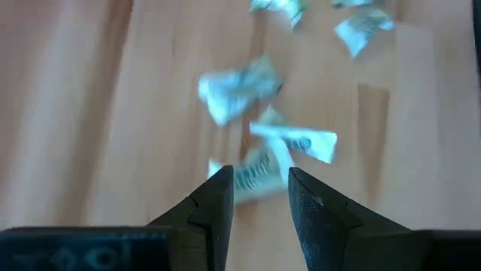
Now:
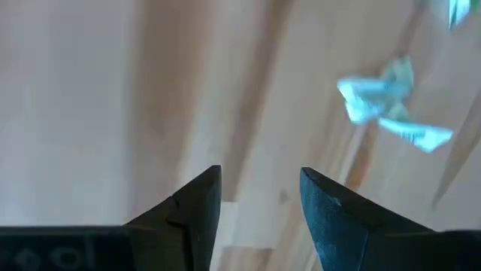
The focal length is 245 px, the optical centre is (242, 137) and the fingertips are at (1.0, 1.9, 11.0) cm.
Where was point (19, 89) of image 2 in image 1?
out of view
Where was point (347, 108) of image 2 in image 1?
[211, 107]
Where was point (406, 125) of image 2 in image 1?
[286, 131]
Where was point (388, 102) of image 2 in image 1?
[254, 98]
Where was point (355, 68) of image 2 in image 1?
[212, 67]
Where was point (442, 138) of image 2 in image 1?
[332, 142]
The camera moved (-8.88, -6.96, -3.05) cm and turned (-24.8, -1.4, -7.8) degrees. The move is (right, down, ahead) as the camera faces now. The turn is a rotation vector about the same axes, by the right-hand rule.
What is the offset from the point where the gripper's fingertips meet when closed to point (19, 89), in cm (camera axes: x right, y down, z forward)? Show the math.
Same point in image 1: out of view, so can't triangulate
Depth by eye ≈ 13.6 cm
Right of the camera = (x - centre x) × depth / focal length = (19 - 242) × 13.6 / 245 = -12.4 cm
Down from the camera = (y - centre y) × depth / focal length = (89 - 137) × 13.6 / 245 = -2.7 cm
Offset = (right, down, depth) - fingertips = (-12.4, -2.7, 13.6) - (1.0, 1.9, 11.0) = (-13.4, -4.6, 2.6) cm
Between the fingers? no
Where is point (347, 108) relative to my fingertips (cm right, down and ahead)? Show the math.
Same point in image 1: (211, 107)
Lens distortion: small
Corrected for the turn = (211, 107) rotated by (24.8, 1.4, 7.8) degrees = (226, -19)
Shift in y = -19 - 108 = -127 px
Pixels from centre = -19 - 137 = -156 px
Depth = (focal length × move down - pixels from centre × move ahead) / shift = (245 × (-6.96) - (-156) × (-3.05)) / (-127) = (-1705.2 - 475.8) / (-127) = -2181 / (-127) = 17.2 cm
Right of the camera = (x - centre x) × depth / focal length = (347 - 242) × 17.2 / 245 = 7.4 cm
Down from the camera = (y - centre y) × depth / focal length = (108 - 137) × 17.2 / 245 = -2.0 cm
Offset = (right, down, depth) - fingertips = (7.4, -2.0, 17.2) - (1.0, 1.9, 11.0) = (6.4, -3.9, 6.2) cm
Between the fingers? no
